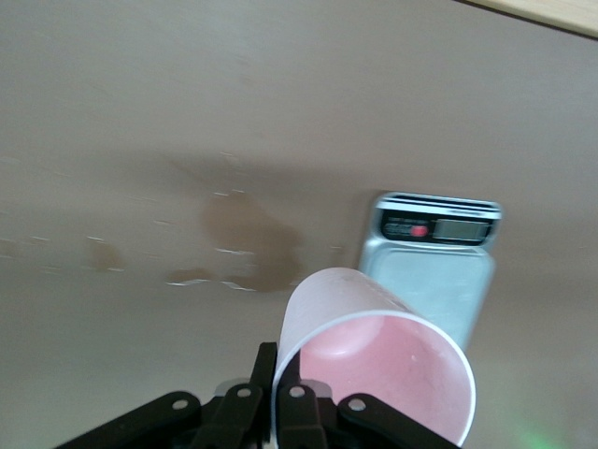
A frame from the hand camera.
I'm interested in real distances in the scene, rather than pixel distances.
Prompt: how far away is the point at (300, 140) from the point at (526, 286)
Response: 13.9 inches

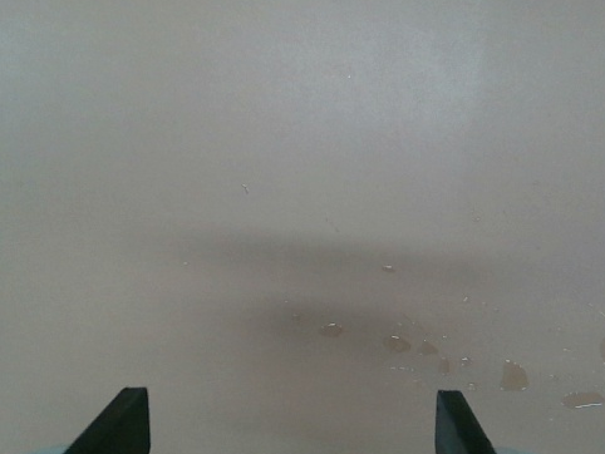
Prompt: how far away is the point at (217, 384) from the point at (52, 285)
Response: 9.0 inches

